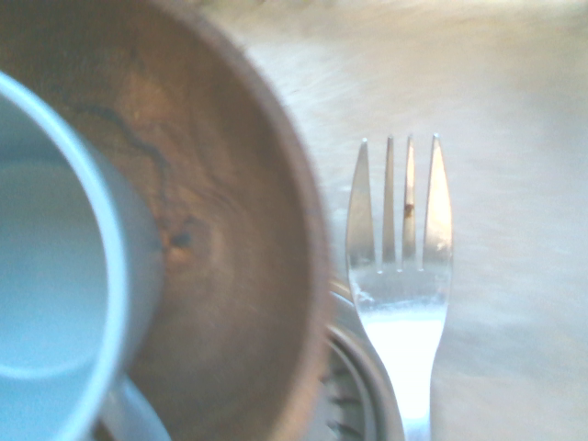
<question>Range to the point at 465,156? No need to be exact. Don't use digits.</question>
<answer>Nine inches.</answer>
<question>Range to the point at 529,328? No need to be exact. Don't use digits.</question>
<answer>Nine inches.</answer>
<question>Range to the point at 510,341? No need to be exact. Don't use digits.</question>
<answer>Nine inches.</answer>
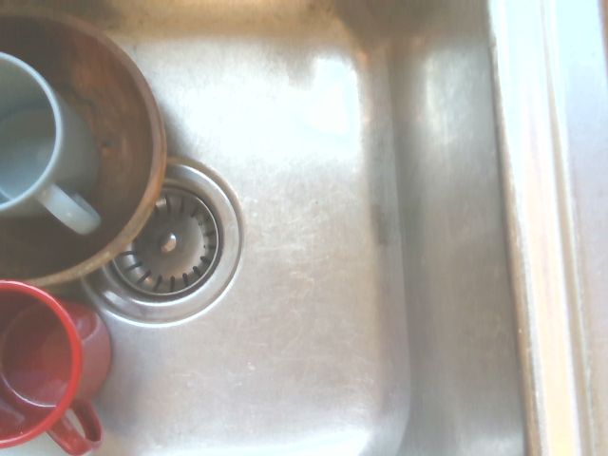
<question>Range to the grey mug at 38,161? No need to be exact. Don't use digits.</question>
<answer>Fifteen inches.</answer>
<question>Range to the round drain at 171,242? No need to be exact. Don't use digits.</question>
<answer>Sixteen inches.</answer>
<question>Range to the point at 316,344? No need to be exact. Don't use digits.</question>
<answer>Sixteen inches.</answer>
